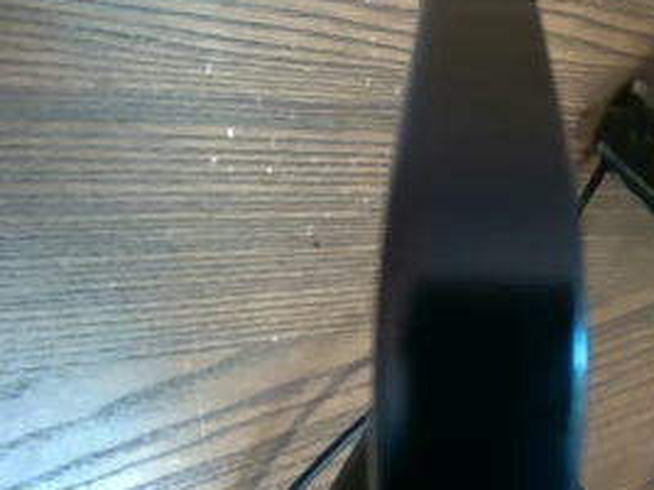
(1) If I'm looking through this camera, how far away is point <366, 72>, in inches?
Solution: 11.2 in.
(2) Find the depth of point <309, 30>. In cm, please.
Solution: 27.0 cm.
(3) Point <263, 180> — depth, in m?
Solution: 0.282 m.
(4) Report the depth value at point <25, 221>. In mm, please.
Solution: 253 mm.
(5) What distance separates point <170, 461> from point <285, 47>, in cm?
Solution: 15.3 cm.
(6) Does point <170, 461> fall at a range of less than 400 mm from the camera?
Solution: Yes.
